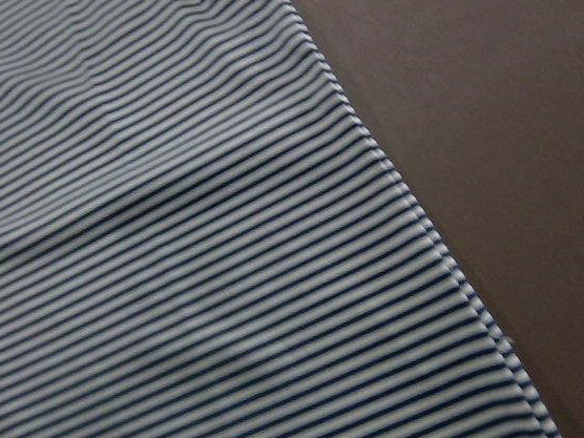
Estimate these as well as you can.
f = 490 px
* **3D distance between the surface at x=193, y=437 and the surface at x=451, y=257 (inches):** 5.3
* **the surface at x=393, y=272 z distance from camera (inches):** 8.1
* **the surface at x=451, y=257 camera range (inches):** 7.9
